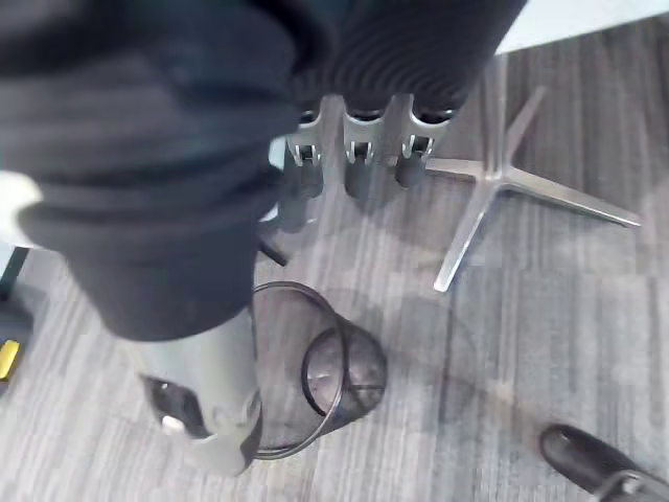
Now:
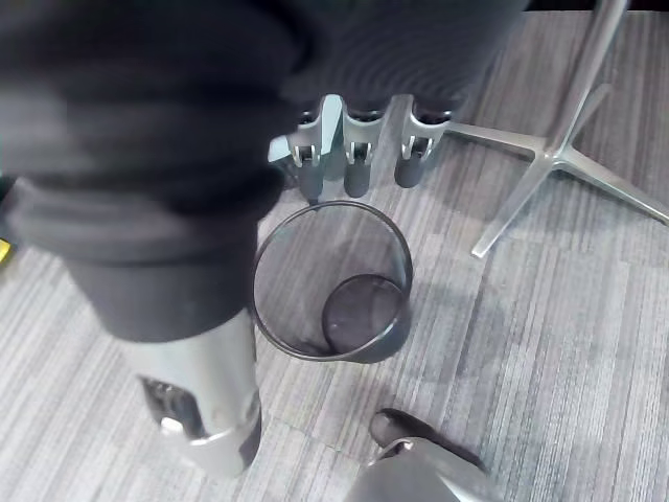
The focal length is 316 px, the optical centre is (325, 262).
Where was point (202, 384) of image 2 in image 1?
on the gripper
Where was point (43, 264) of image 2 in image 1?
[50, 357]
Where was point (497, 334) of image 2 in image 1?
[472, 371]
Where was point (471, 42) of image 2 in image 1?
on the gripper
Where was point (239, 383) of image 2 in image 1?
on the gripper
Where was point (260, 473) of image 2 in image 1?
out of view
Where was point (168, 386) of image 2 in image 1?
on the gripper
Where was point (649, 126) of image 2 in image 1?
[593, 121]
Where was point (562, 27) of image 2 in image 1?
hidden
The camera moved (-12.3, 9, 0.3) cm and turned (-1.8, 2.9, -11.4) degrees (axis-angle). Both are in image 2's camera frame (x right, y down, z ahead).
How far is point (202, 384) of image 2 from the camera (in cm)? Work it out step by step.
Same point in image 1: it moves with the camera, so can't triangulate
Depth by eye ≈ 6.4 cm
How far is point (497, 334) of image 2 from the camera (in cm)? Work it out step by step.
Same point in image 1: (472, 371)
Lens distortion: small
Without the rotation = (472, 371) rotated by (1.8, -2.9, 11.4) degrees = (429, 382)
Shift in x = 429 − 497 = -68 px
Pixels from centre = 429 − 325 = 104 px
Depth = (focal length × move right − pixels from centre × move ahead) ÷ shift = (316 × (-12.3) − 104 × 0.3) ÷ (-68) = (-3886.8 − 31.2) ÷ (-68) = -3918 ÷ (-68) = 57.6 cm
